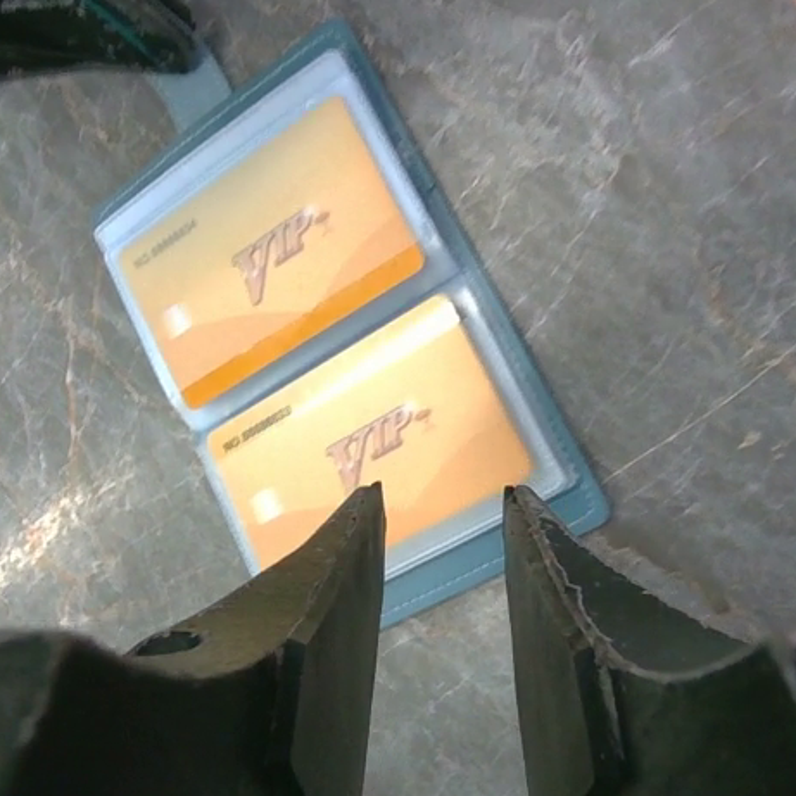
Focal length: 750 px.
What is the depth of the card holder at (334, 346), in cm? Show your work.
True span ≈ 15.8 cm
Opposite edges: (206, 116), (458, 591)
Apparent span = √((458 − 206)² + (591 − 116)²) = 538 px
Distance = focal length × true span / apparent span = 750 × 15.8 / 538 = 22.0 cm
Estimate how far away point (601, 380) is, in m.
0.196
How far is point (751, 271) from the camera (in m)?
0.184
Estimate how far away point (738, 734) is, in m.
0.036
